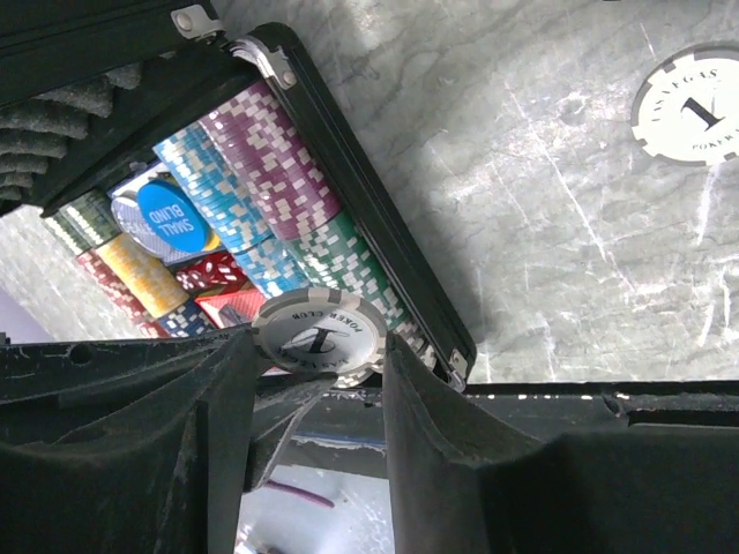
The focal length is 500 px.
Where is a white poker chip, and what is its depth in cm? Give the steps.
Pixel: (709, 97)
Edge pixels: (692, 164), (721, 48)
Apparent size = sqrt((721 - 692)^2 + (164 - 48)^2) = 120 px
Real size: about 3.8 cm
Distance = focal length * real size / apparent size = 500 * 3.8 / 120 = 15.8 cm
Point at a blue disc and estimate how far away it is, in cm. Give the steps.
Pixel: (172, 216)
Edge pixels: (147, 184), (198, 251)
Apparent size = sqrt((198 - 147)^2 + (251 - 184)^2) = 84 px
Real size: about 4.8 cm
Distance = focal length * real size / apparent size = 500 * 4.8 / 84 = 28.6 cm
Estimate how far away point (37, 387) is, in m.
0.163
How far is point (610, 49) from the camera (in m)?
0.166
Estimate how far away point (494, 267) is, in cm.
25.1
